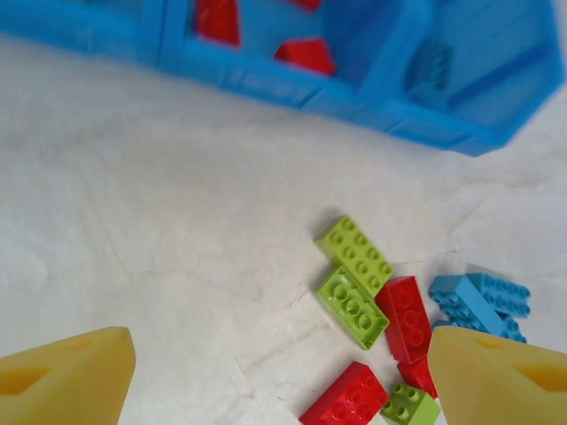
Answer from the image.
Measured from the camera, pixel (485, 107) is 33.0 centimetres away.
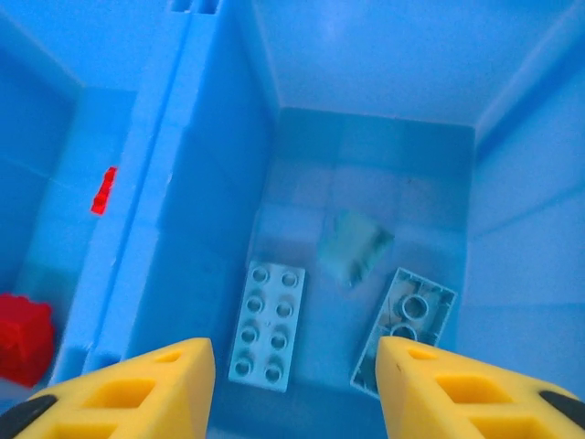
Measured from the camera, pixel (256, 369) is 18.7 centimetres away.
